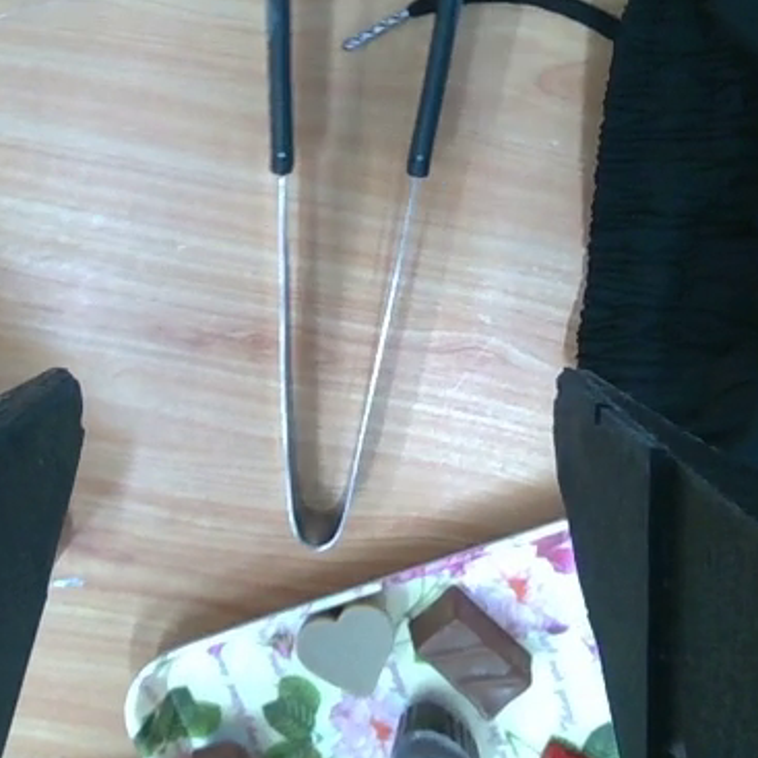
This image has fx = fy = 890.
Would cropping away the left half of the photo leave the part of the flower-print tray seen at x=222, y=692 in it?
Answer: no
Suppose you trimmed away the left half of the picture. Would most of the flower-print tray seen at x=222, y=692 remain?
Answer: no
